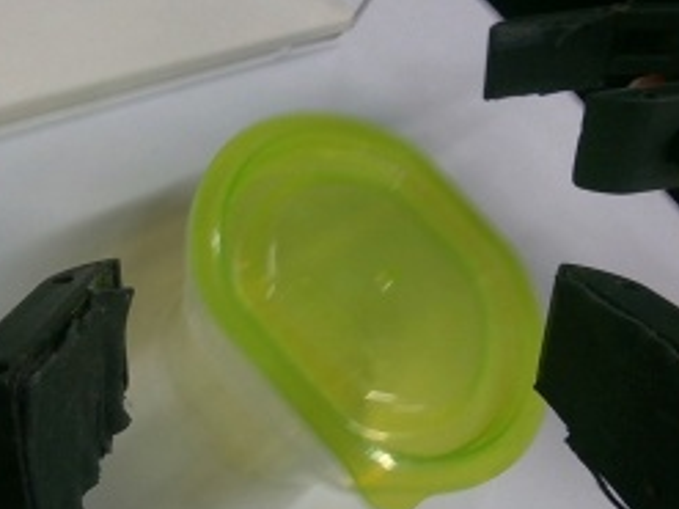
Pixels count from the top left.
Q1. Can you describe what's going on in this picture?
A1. A clear plastic tub with a translucent lime-green lid sits on a pale surface, seen from above. Dark, rough-edged gripper parts reach in from the left and right sides. A flat off-white object with a straight edge fills the upper left corner.

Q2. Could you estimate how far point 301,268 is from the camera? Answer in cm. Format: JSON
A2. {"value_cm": 14.9}

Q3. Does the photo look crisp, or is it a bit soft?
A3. It looks rather soft and grainy, with little fine detail.

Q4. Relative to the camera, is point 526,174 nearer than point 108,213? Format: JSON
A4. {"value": false}

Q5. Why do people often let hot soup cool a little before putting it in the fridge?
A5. Very hot food can warm up the fridge and the other food stored inside it.

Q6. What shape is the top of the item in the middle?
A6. An oval with rounded ends

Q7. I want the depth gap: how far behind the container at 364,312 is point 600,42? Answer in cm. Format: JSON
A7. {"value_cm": 5.1}

